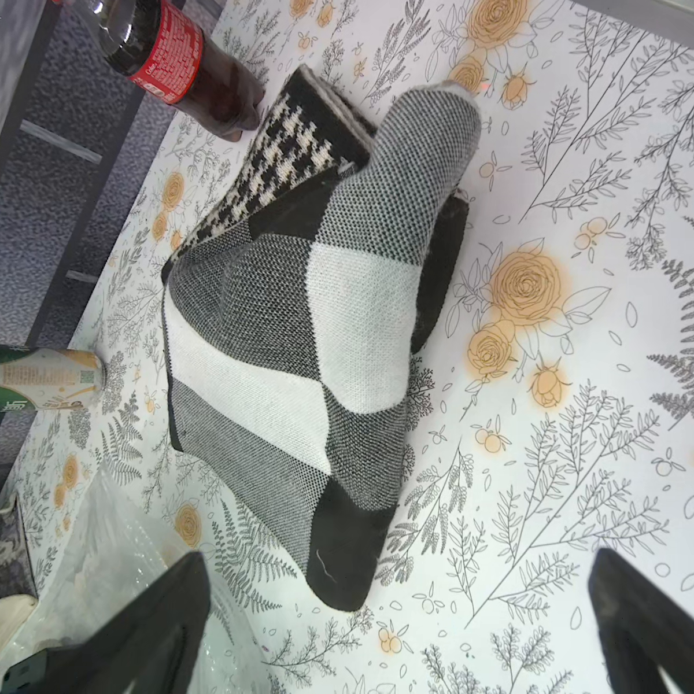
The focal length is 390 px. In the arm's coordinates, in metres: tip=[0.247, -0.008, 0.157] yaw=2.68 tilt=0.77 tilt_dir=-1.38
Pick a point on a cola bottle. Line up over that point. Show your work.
Cola bottle: at (155, 47)
Going straight down, the gripper lands at: (529, 473)
Error right in the image ~ -0.240 m
Error up in the image ~ 0.282 m
Image right, in the arm's axes = (cos(yaw), sin(yaw)) = (cos(2.68), sin(2.68)) = (-0.895, 0.445)
Image up, in the arm's axes = (-sin(yaw), cos(yaw)) = (-0.445, -0.895)
Move = error right * image right + error up * image up = -0.240 * (-0.895, 0.445) + 0.282 * (-0.445, -0.895) = (0.089, -0.359) m
Goal = tip + move = (0.247, -0.008) + (0.089, -0.359) = (0.336, -0.367) m
Distance to move = sqrt(0.089**2 + (-0.359)**2) = 0.370 m
Lined up already (within 0.02 m)? 0.370 >= 0.02, so no
